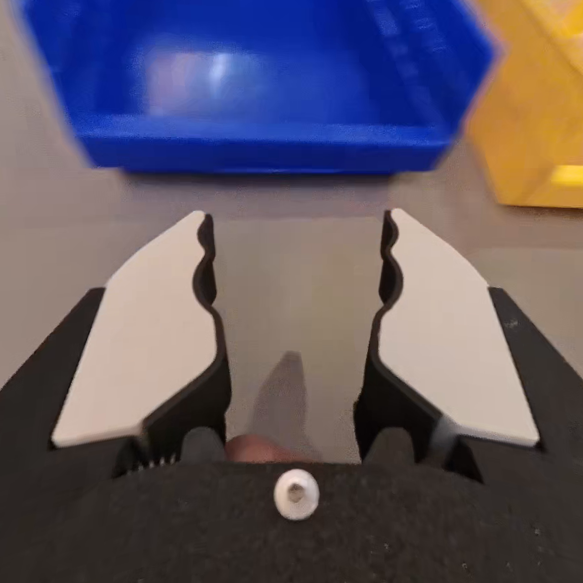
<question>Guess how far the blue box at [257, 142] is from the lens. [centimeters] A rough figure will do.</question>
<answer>18 cm.</answer>
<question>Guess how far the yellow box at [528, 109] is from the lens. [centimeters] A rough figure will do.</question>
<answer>22 cm.</answer>
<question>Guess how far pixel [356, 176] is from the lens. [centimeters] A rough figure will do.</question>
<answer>25 cm.</answer>
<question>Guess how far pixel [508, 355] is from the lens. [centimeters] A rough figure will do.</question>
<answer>7 cm.</answer>
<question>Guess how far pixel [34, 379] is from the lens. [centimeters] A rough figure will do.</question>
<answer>7 cm.</answer>
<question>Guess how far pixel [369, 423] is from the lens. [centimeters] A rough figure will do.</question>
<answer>19 cm.</answer>
